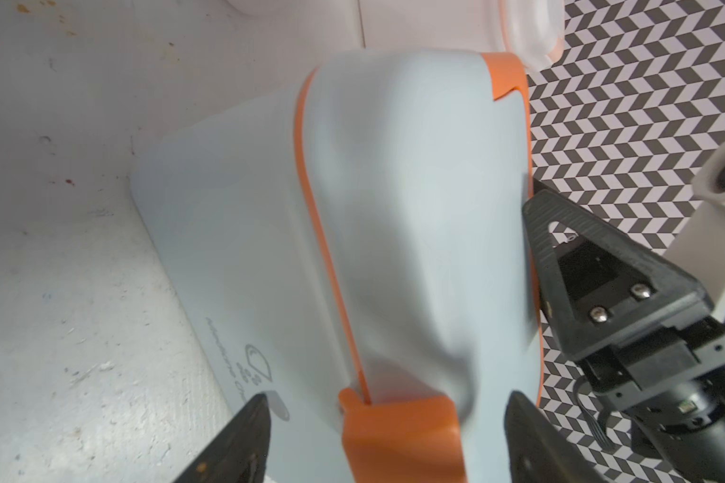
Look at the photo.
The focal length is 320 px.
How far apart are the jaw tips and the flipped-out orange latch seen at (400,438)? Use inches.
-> 0.6 inches
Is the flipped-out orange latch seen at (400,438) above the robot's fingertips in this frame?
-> no
